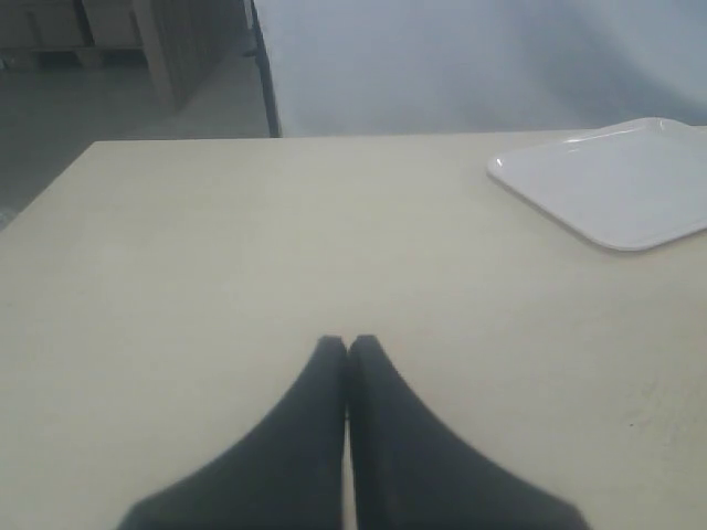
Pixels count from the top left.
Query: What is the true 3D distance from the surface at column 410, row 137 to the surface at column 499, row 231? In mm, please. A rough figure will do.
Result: approximately 221 millimeters
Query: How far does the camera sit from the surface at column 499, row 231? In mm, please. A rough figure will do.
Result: approximately 476 millimeters
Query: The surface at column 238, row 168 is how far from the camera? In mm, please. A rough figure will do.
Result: approximately 609 millimeters
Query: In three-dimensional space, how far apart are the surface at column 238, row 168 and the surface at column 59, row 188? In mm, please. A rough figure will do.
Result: approximately 190 millimeters
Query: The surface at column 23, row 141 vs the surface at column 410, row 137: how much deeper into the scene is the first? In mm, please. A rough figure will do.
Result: approximately 1864 millimeters
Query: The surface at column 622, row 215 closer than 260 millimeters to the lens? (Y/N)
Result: N
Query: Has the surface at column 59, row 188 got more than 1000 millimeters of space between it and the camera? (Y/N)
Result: N
